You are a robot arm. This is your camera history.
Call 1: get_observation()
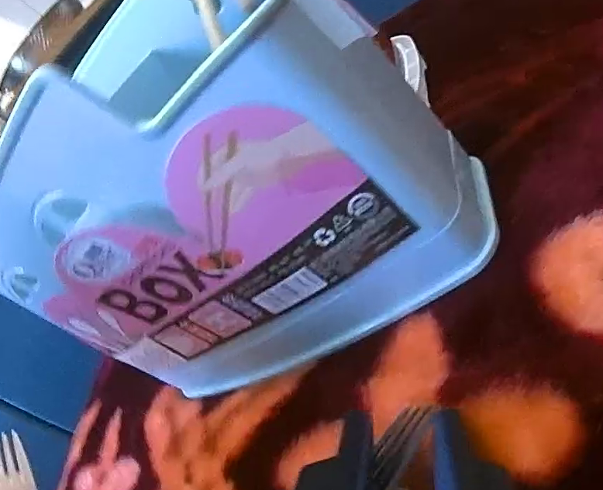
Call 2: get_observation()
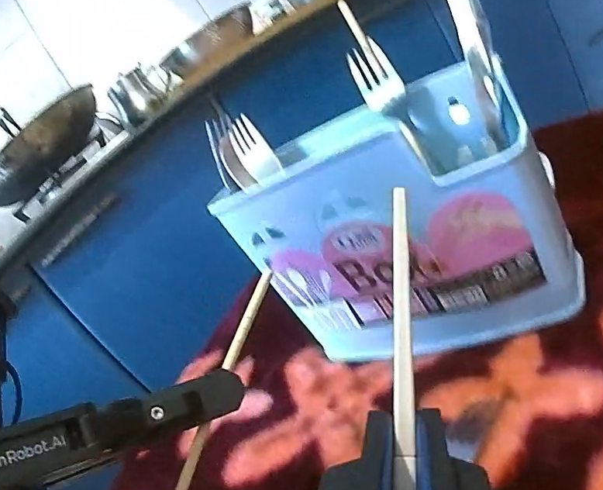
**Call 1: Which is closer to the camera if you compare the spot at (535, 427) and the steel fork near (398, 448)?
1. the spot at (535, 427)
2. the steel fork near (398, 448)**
1

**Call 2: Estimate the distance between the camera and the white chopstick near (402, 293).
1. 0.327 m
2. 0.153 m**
2

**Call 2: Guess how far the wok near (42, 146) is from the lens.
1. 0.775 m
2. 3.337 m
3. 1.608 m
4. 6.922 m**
1

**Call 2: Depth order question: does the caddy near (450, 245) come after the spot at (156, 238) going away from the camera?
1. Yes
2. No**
2

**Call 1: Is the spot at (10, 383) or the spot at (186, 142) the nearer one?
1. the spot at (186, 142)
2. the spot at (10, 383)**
1

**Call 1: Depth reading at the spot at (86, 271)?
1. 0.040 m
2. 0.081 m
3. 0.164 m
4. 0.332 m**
3

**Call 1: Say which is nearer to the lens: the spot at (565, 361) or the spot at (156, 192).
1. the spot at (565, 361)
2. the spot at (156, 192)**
1

